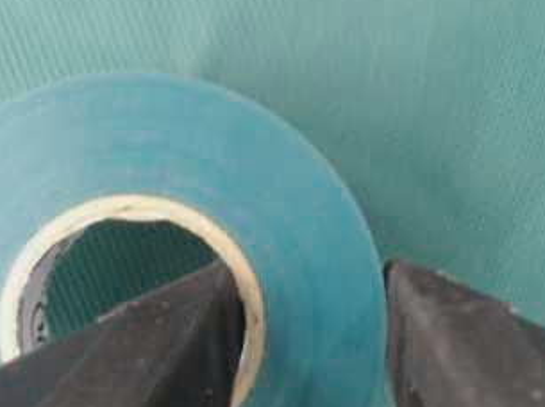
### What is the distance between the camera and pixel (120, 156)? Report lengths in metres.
About 0.150 m.

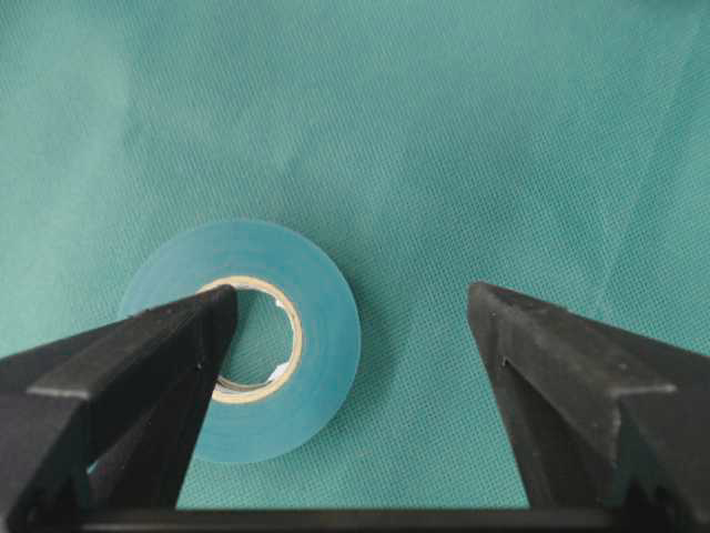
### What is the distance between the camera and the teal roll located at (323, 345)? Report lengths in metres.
About 0.210 m.

